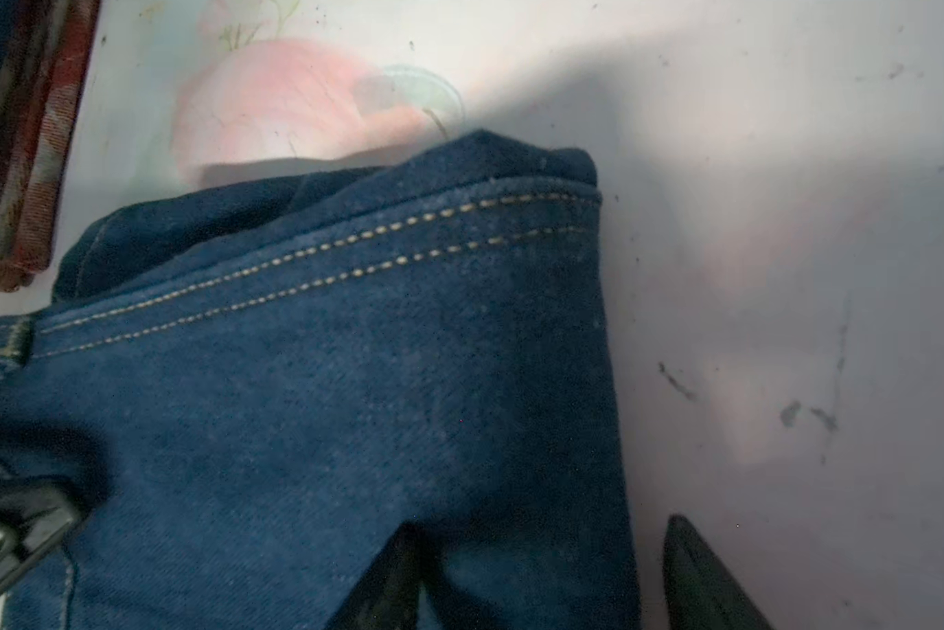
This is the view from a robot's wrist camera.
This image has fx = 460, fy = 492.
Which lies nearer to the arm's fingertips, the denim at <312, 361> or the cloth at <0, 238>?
denim
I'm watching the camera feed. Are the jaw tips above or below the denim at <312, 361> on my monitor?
below
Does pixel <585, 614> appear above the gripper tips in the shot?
no
